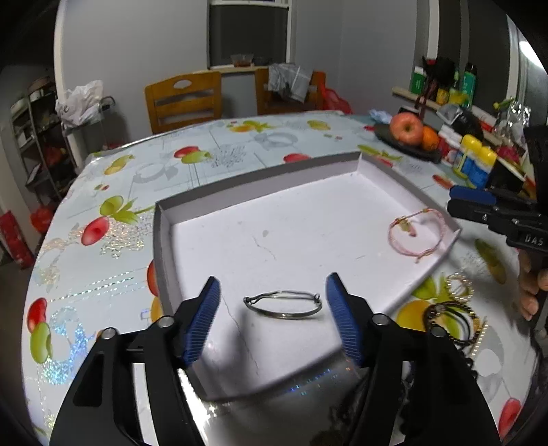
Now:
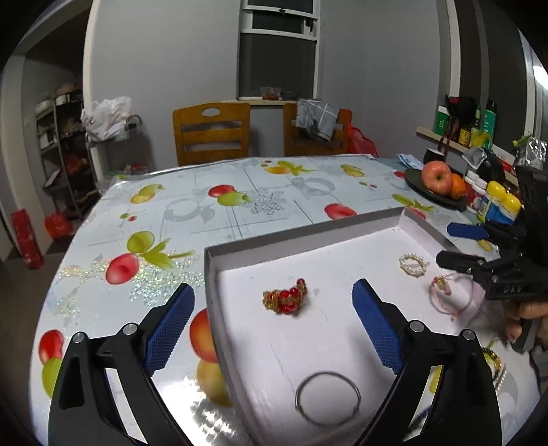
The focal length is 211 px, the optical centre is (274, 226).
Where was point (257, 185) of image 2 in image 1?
[220, 143]
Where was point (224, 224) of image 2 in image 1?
[185, 179]
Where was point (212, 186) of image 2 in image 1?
[178, 148]
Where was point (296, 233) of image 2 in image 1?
[245, 176]
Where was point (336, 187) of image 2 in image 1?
[299, 140]
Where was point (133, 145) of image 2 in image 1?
[108, 126]
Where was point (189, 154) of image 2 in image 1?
[163, 127]
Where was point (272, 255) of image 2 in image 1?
[224, 198]
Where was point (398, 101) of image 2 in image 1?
[373, 62]
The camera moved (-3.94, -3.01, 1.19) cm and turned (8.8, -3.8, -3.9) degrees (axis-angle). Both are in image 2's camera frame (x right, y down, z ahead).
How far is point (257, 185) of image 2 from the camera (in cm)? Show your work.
In image 1: (220, 143)
Lens distortion: too large to triangulate
Depth by eye ≈ 41.2 cm
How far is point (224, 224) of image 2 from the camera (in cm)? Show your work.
In image 1: (185, 179)
Lens distortion: too large to triangulate
Depth by eye ≈ 30.2 cm
